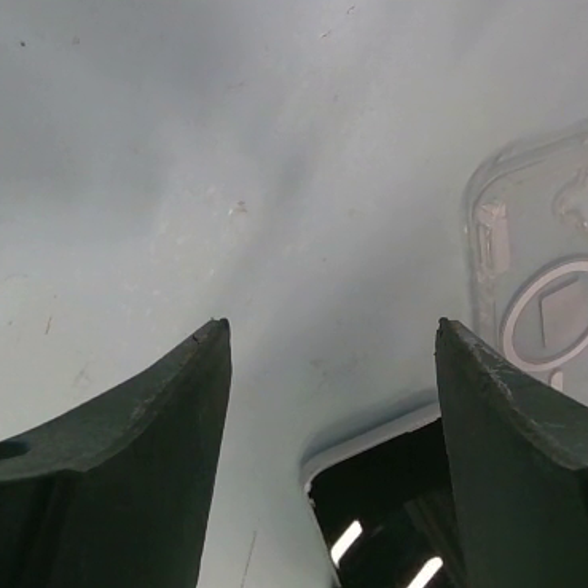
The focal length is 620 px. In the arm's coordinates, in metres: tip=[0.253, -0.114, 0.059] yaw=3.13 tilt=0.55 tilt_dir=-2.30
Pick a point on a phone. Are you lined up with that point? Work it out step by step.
Phone: pixel (378, 488)
Where the gripper would land: (269, 244)
Gap right in the picture ≈ 0.036 m
Gap up in the picture ≈ -0.113 m
Picture right, in the arm's axes = (cos(yaw), sin(yaw)) = (cos(3.13), sin(3.13)) = (-1.000, 0.012)
Picture up, in the arm's axes = (-sin(yaw), cos(yaw)) = (-0.012, -1.000)
Move = gap right * picture right + gap up * picture up = 0.036 * (-1.000, 0.012) + (-0.113) * (-0.012, -1.000) = (-0.035, 0.113) m
Goal = tip + move = (0.253, -0.114) + (-0.035, 0.113) = (0.218, -0.001) m
Length of the move = sqrt((-0.035)^2 + 0.113^2) = 0.118 m
Lined up (within 0.02 m)? 0.118 >= 0.02, so no
